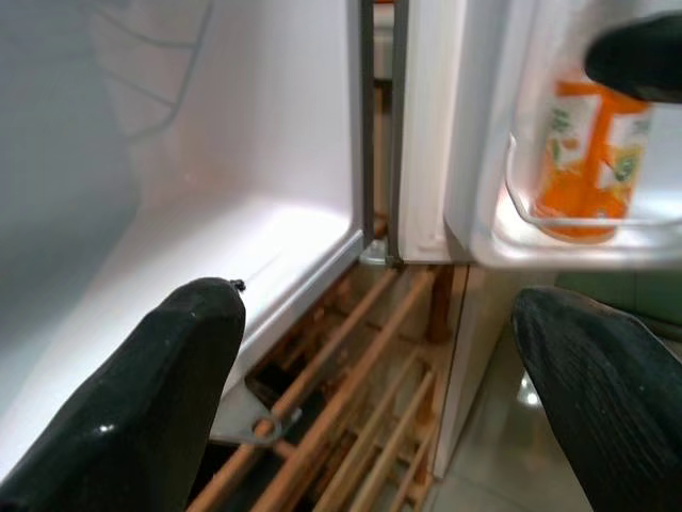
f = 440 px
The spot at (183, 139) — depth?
around 40.7 cm
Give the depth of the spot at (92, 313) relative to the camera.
around 29.3 cm
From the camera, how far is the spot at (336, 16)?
around 28.0 cm
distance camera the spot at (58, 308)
around 29.6 cm
